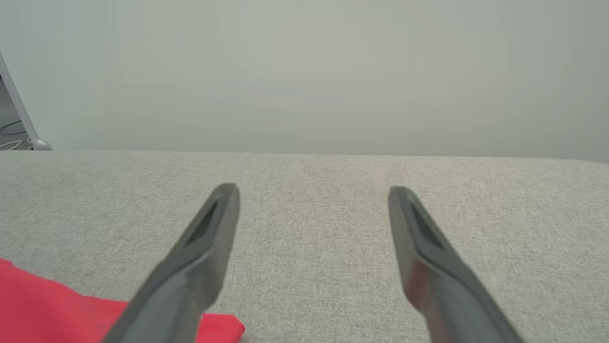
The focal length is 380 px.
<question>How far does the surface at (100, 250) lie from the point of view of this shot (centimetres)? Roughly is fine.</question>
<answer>32 cm</answer>
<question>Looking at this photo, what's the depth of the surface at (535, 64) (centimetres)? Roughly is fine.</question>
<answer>55 cm</answer>
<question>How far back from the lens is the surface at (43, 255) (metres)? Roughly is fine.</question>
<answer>0.32 m</answer>
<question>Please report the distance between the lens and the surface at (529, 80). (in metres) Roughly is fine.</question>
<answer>0.56 m</answer>
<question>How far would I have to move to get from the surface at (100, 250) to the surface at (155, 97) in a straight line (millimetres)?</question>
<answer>473 mm</answer>
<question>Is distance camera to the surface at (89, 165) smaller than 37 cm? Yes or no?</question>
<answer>no</answer>
